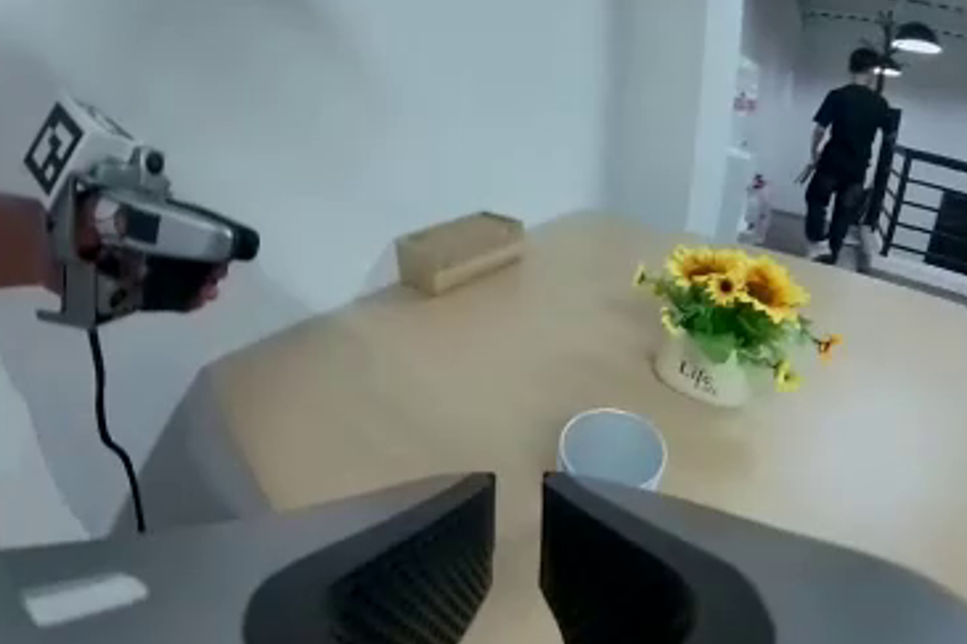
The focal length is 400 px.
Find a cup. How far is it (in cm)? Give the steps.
Position in the image: (613, 449)
Edges: (561, 435), (665, 456)
Span in the image = √((665 − 561)² + (456 − 435)²) = 106 px
True span ≈ 8.0 cm
Depth = focal length × true span / span in the image = 400 × 8.0 / 106 = 30.2 cm
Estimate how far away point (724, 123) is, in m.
1.359
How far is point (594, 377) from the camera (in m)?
0.481
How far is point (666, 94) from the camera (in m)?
1.146
